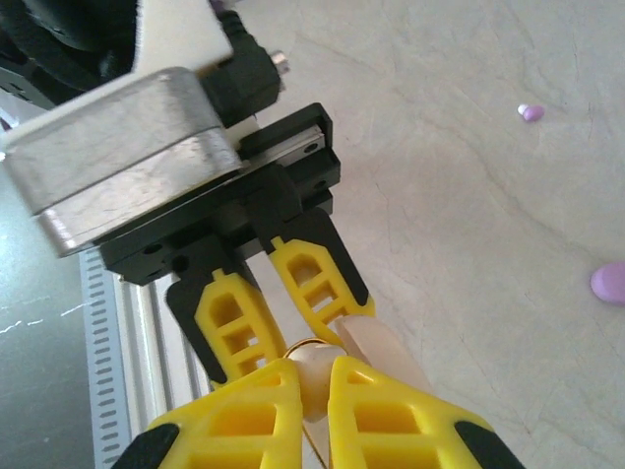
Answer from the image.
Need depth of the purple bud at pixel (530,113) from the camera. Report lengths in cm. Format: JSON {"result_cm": 44.4}
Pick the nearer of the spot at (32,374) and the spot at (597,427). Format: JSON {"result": "spot at (597,427)"}
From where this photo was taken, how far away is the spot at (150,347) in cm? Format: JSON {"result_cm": 41.8}
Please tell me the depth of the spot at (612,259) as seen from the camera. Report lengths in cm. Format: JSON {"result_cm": 39.4}
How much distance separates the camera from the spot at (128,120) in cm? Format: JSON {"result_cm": 7.2}
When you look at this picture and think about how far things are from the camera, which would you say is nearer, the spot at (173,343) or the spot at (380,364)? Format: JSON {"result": "spot at (380,364)"}
